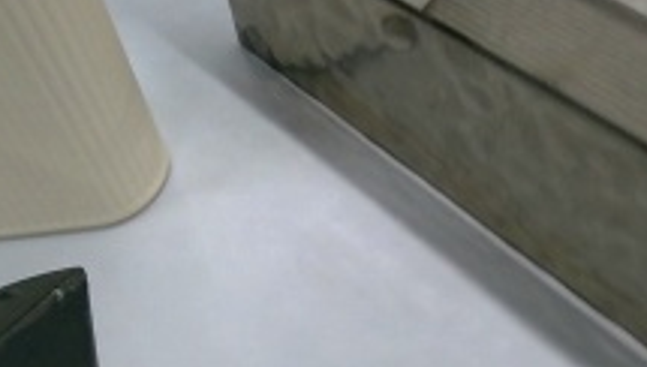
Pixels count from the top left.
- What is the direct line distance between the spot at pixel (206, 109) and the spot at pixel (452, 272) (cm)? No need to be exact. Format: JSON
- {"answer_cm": 13}
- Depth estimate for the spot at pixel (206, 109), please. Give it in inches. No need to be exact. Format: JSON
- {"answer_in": 12}
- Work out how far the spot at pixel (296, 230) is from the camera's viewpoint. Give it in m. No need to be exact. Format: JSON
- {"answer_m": 0.25}
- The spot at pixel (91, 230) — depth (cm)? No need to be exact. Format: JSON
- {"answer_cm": 26}
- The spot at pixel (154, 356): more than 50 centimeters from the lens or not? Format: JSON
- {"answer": false}
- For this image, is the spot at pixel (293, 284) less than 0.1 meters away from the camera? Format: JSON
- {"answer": false}
